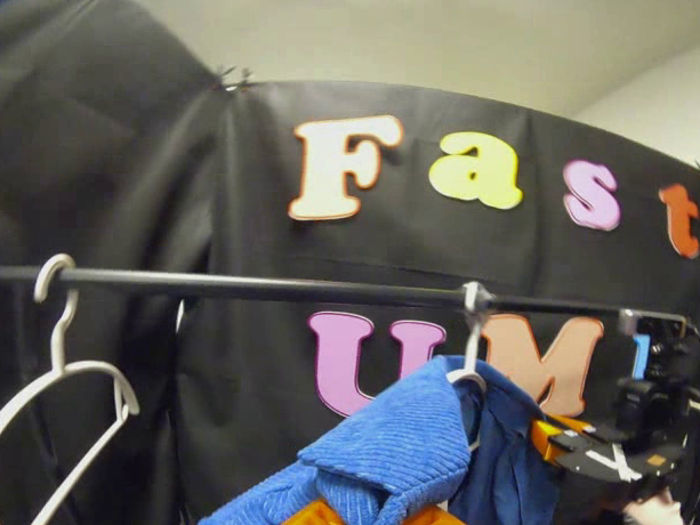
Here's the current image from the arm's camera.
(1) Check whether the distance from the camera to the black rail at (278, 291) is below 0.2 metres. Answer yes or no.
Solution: no
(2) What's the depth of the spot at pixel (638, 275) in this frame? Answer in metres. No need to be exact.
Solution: 0.78
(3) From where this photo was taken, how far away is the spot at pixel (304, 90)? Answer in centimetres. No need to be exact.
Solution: 90
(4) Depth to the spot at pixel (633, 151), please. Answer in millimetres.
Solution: 862
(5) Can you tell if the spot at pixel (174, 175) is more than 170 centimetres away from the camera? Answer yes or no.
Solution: no
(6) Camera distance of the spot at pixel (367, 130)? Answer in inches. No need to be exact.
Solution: 34
